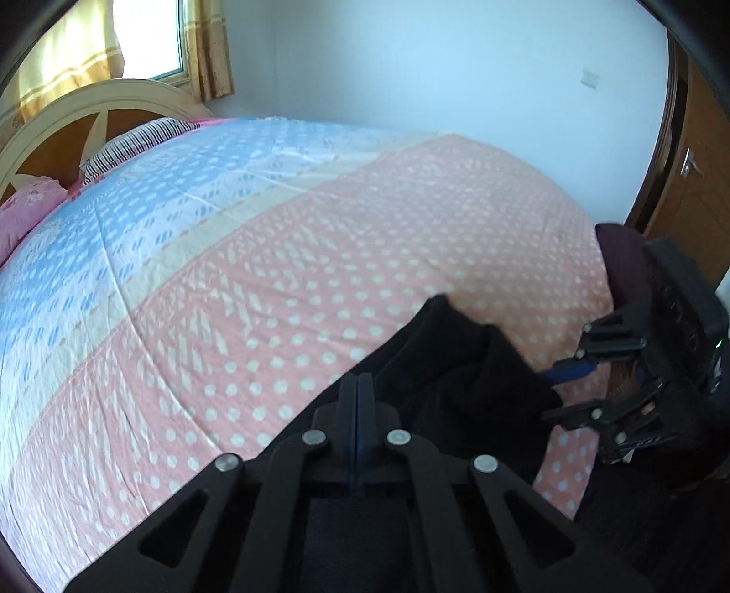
Tell me the distance from the camera to point [369, 93].
A: 62.1 centimetres B: 31.0 centimetres C: 124.4 centimetres D: 249.0 centimetres
C: 124.4 centimetres
Which lies at a shorter distance from the camera: point [582, 348] or point [305, 486]?
A: point [582, 348] B: point [305, 486]
B: point [305, 486]
How far would I have to move to get from point [495, 383] to point [305, 486] in a straight line?
A: 7.6 centimetres B: 25.6 centimetres C: 14.0 centimetres D: 46.9 centimetres
C: 14.0 centimetres
Of point [560, 465] and point [459, 117], which sits deeper in the scene?
A: point [459, 117] B: point [560, 465]
A: point [459, 117]
How much farther from the viewer is point [510, 234] than point [495, 383]?
A: 13.6 centimetres B: 22.2 centimetres C: 8.4 centimetres D: 5.1 centimetres
A: 13.6 centimetres
